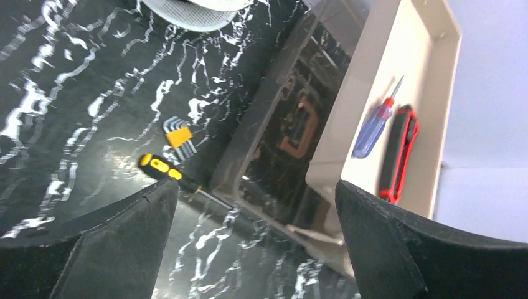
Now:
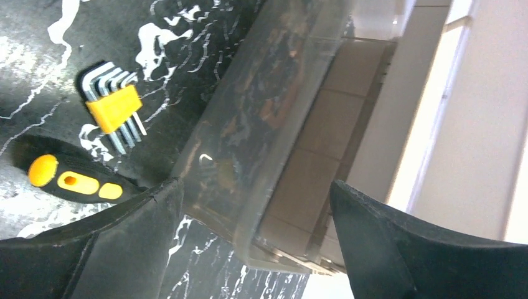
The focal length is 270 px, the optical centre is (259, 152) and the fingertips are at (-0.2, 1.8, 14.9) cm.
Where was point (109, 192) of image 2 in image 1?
[174, 174]
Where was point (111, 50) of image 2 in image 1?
[176, 111]
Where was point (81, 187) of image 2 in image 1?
[161, 167]
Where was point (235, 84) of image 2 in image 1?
[254, 126]
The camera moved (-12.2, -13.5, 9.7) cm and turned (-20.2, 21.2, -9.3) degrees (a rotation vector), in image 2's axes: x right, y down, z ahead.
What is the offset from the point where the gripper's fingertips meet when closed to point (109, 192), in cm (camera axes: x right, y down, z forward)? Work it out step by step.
Match in image 1: (174, 174)
Lens distortion: small
With the camera's turn undone = (174, 174) rotated by (20.2, -21.2, 9.3) degrees = (40, 41)
Shift in y = 41 − 192 = -151 px
Pixels from centre = 41 − 152 = -111 px
Depth = (focal length × move down − pixels from centre × move ahead) ÷ shift = (270 × (-13.5) − (-111) × 9.7) ÷ (-151) = (-3645 − (-1076.7)) ÷ (-151) = -2568.3 ÷ (-151) = 17.0 cm
Right of the camera = (x − centre x) × depth ÷ focal length = (109 − 259) × 17.0 ÷ 270 = -9.4 cm
Down from the camera = (y − centre y) × depth ÷ focal length = (192 − 152) × 17.0 ÷ 270 = 2.5 cm
Offset = (right, down, depth) − fingertips = (-9.4, 2.5, 17.0) − (-0.2, 1.8, 14.9) = (-9.2, 0.7, 2.1) cm
Between the fingers? no
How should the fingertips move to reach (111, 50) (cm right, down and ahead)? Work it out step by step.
Match in image 1: (176, 111)
Lens distortion: small
With the camera's turn undone = (176, 111) rotated by (20.2, -21.2, 9.3) degrees = (40, -51)
Shift in y = -51 − 50 = -101 px
Pixels from centre = -51 − 152 = -203 px
Depth = (focal length × move down − pixels from centre × move ahead) ÷ shift = (270 × (-13.5) − (-203) × 9.7) ÷ (-101) = (-3645 − (-1969.1)) ÷ (-101) = -1675.9 ÷ (-101) = 16.6 cm
Right of the camera = (x − centre x) × depth ÷ focal length = (111 − 259) × 16.6 ÷ 270 = -9.1 cm
Down from the camera = (y − centre y) × depth ÷ focal length = (50 − 152) × 16.6 ÷ 270 = -6.3 cm
Offset = (right, down, depth) − fingertips = (-9.1, -6.3, 16.6) − (-0.2, 1.8, 14.9) = (-8.9, -8.1, 1.7) cm
Between the fingers? no
